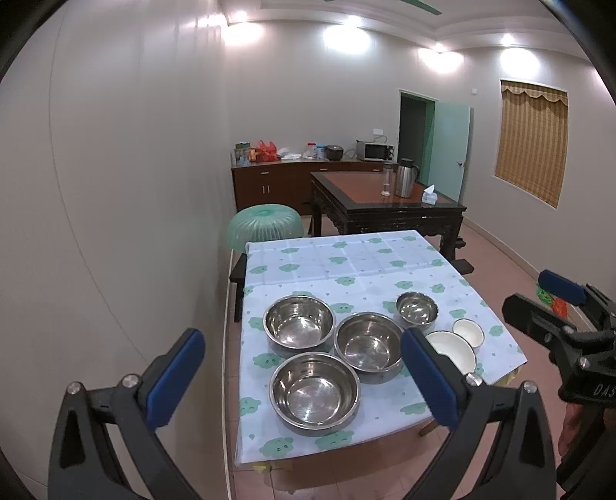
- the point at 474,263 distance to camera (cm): 221.7
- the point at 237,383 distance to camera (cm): 122.6
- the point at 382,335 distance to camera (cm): 56.1
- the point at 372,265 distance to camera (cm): 84.3
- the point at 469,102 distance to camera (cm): 231.5
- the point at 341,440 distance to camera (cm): 34.7
